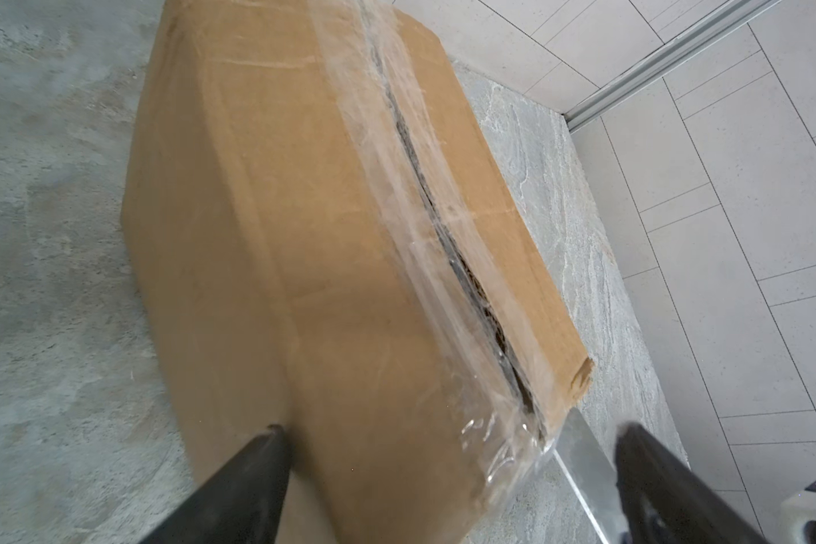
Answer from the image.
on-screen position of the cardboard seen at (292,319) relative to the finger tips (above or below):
above
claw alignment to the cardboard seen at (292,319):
3.7 cm to the left / 2.7 cm up
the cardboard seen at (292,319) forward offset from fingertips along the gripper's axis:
1.2 cm
